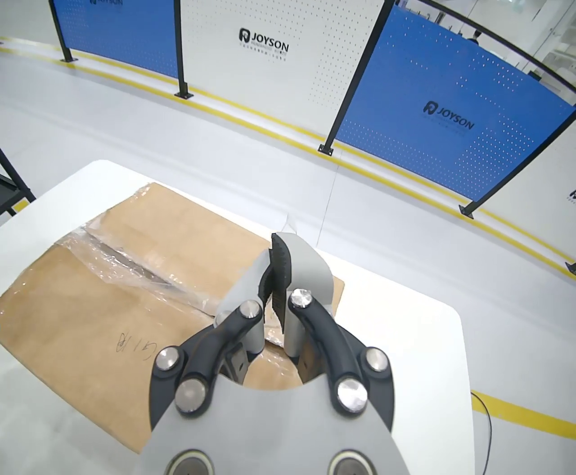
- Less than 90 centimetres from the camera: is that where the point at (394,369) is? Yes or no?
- Yes
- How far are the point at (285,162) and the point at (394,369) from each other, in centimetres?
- Estimated: 162.2 centimetres.
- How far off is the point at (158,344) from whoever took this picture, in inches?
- The point at (158,344) sits about 8.1 inches away.
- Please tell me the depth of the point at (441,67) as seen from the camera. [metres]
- Estimated at 1.356 metres.
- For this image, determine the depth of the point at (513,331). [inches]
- Close to 51.7 inches.
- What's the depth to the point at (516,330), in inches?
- It's roughly 52.6 inches from the lens.
